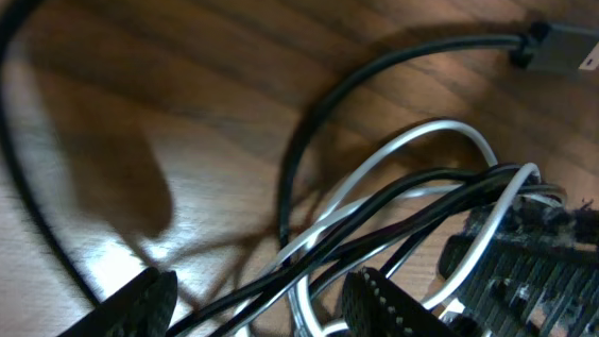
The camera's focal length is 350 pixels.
What's the left-right and up-down distance between where the gripper is pointing and the black USB plug at <560, 51>? I need it in millimeters. Answer in JSON. Positive means left and up.
Answer:
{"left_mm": -110, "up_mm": 54}
How far forward until the jaws are level with the black USB plug at <560, 51>? I need it in millimeters. Answer in JSON.
Answer:
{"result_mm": 60}
